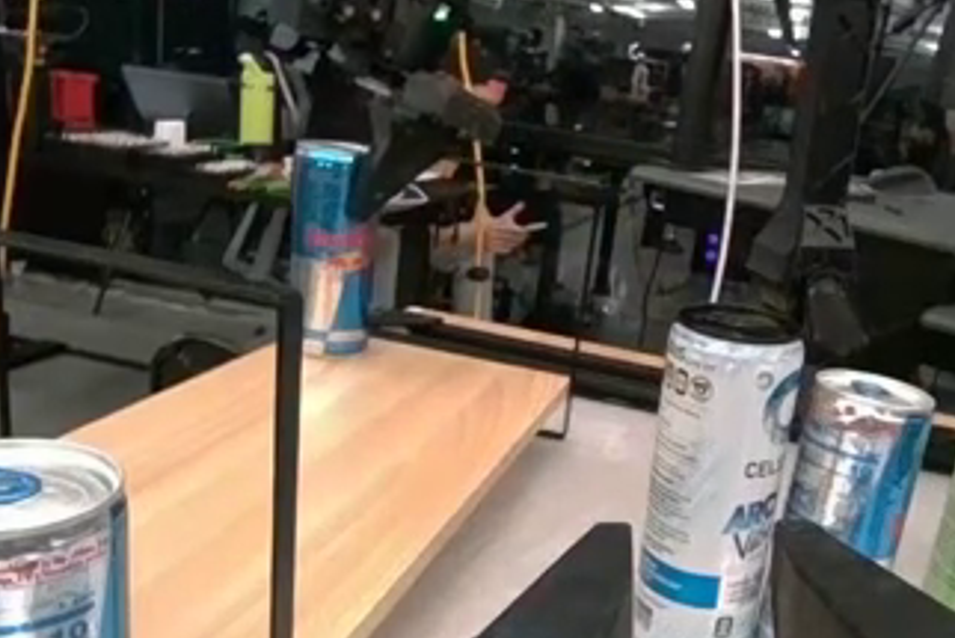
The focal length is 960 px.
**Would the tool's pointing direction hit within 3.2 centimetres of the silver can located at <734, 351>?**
No.

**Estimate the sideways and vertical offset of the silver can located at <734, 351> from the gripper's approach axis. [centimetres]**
Right by 3.9 centimetres, down by 5.9 centimetres.

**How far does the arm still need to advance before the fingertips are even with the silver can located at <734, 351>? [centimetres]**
About 26.5 centimetres.

